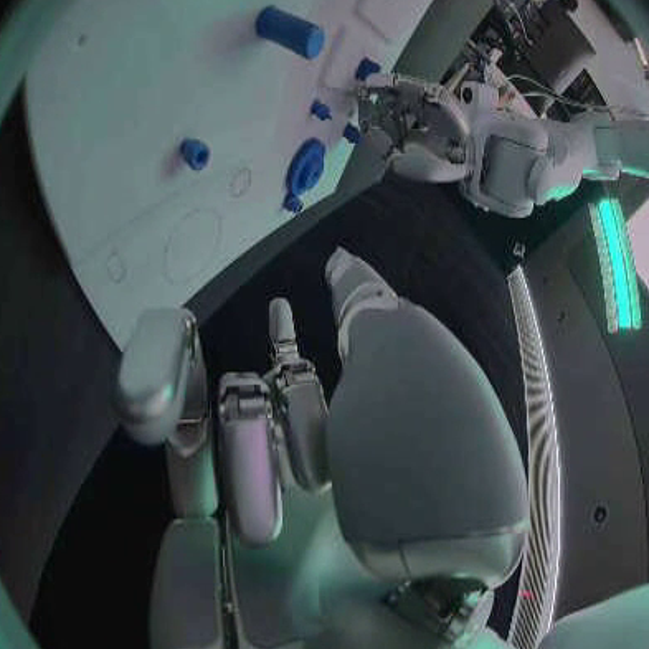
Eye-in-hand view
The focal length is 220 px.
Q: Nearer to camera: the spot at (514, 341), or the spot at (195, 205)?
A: spot at (195, 205)
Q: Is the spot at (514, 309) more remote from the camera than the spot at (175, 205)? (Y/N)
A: Y
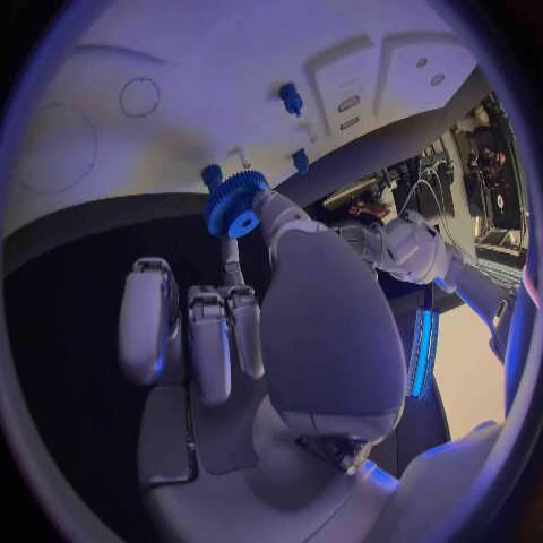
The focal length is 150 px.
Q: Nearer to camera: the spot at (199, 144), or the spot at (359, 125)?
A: spot at (199, 144)
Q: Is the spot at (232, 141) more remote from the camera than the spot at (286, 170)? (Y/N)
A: N
